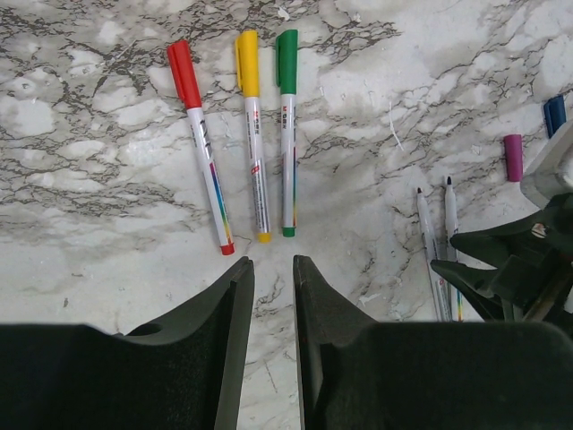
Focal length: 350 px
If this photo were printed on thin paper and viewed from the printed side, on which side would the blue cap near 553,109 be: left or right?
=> right
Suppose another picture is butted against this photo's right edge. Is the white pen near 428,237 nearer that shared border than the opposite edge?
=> yes
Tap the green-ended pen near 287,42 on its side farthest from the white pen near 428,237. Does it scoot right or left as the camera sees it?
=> right
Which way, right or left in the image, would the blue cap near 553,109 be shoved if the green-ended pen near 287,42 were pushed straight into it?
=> right
